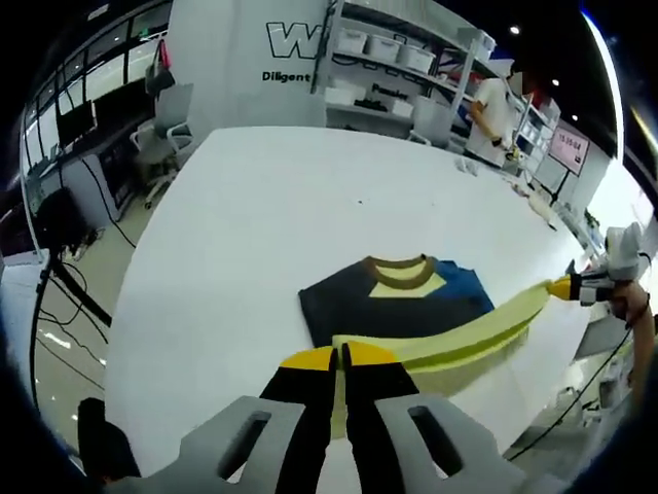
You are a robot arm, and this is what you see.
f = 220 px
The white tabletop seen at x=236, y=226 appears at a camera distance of 14.8 in.
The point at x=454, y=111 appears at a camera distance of 71.6 in.
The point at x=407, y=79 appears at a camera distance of 82.2 in.
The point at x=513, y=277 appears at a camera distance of 16.2 in.
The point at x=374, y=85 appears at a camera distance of 83.2 in.
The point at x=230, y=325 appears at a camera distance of 9.9 in.
